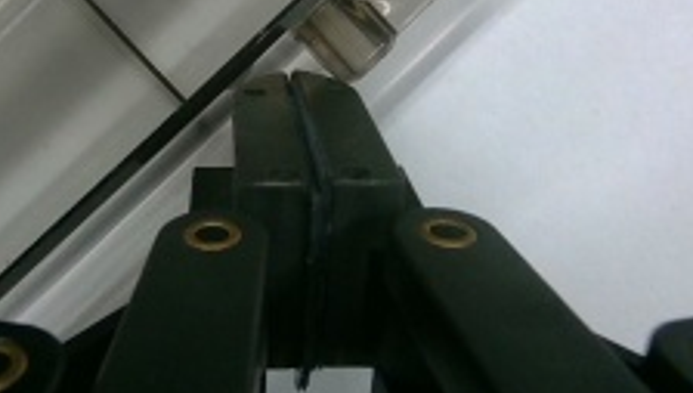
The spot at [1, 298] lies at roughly 10.2 cm from the camera.
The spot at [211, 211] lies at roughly 7.7 cm from the camera.
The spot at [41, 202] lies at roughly 10.3 cm from the camera.
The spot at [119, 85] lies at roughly 10.5 cm from the camera.
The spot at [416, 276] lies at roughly 7.1 cm from the camera.
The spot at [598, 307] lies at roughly 11.6 cm from the camera.
